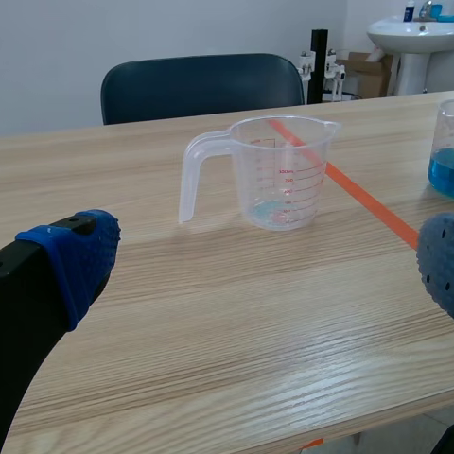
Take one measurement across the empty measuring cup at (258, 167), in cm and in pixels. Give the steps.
Physical span ≈ 10.6 cm
Endpoints: (253, 223), (263, 116)
Span in pixels = √((263 - 253)² + (223 - 116)²) = 107 px
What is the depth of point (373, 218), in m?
0.364
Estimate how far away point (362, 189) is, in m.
0.414
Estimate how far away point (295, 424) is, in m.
0.191
